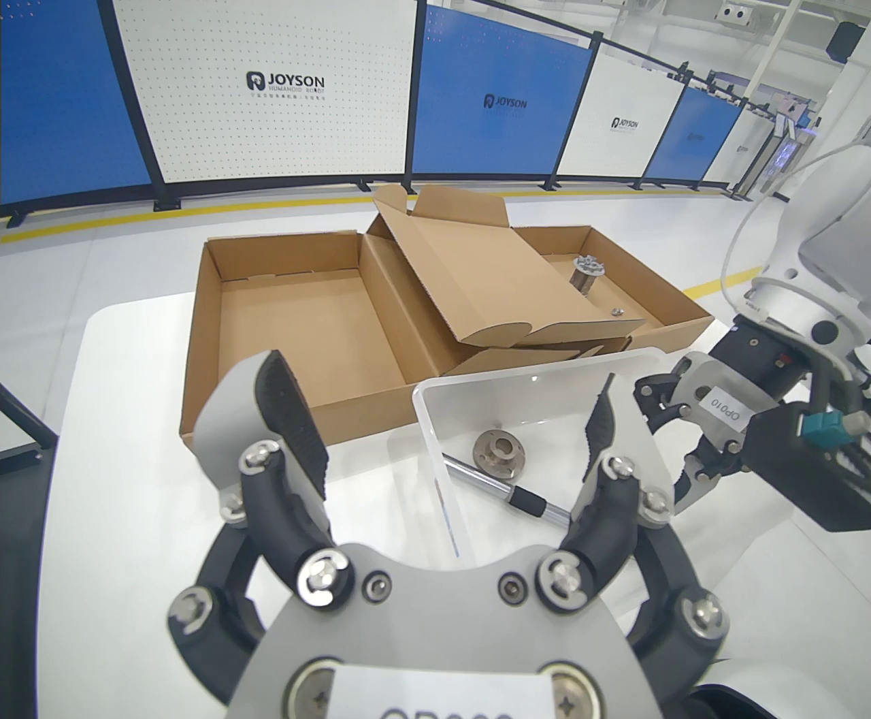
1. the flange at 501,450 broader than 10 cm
No
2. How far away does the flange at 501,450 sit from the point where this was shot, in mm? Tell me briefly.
The depth of the flange at 501,450 is 347 mm.
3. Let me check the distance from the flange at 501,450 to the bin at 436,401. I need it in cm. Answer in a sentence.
The actual distance between the flange at 501,450 and the bin at 436,401 is close to 10.1 cm.
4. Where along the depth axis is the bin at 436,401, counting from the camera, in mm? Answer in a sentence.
The estimated depth of the bin at 436,401 from the camera is 305 mm.
